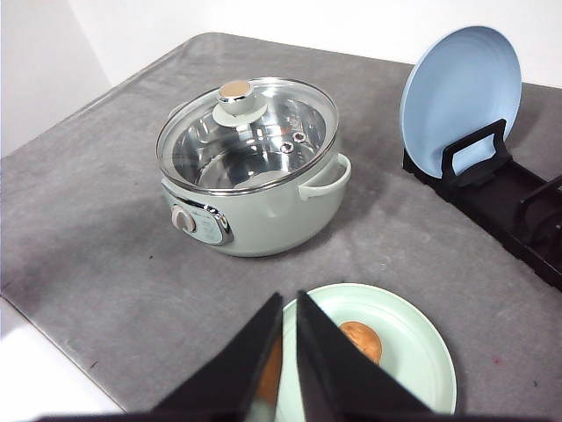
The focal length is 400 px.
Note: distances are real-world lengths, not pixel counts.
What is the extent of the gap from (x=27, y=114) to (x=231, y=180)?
3.820 feet

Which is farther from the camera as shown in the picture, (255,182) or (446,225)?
(255,182)

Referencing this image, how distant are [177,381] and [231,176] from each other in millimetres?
292

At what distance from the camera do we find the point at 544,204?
1.684 feet

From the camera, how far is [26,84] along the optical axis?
53.06 inches

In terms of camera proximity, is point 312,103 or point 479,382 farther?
point 312,103

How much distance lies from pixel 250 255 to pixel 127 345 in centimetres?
18.1

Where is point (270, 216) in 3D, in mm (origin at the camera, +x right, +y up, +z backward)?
(-21, -8, -463)

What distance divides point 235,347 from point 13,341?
21.95 inches

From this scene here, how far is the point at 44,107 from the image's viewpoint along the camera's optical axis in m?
1.42

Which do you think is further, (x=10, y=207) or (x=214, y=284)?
(x=10, y=207)

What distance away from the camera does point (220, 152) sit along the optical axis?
0.60 metres

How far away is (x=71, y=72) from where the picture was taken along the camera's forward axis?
1.46 meters

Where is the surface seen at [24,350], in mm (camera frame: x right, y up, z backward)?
(-332, -176, -499)

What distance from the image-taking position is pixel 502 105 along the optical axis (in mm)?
564

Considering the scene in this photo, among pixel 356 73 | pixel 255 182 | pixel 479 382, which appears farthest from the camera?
pixel 356 73

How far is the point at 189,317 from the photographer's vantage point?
49.5cm

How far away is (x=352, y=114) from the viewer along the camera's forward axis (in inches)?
28.97

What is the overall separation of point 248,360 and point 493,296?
0.45 m

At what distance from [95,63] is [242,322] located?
4.694 feet

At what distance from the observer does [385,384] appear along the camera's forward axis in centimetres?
7.5

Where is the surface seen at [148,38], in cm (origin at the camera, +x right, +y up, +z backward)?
(-44.8, 55.0, -128.1)

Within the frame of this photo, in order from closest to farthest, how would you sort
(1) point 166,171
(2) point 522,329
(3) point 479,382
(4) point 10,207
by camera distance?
1. (3) point 479,382
2. (2) point 522,329
3. (1) point 166,171
4. (4) point 10,207
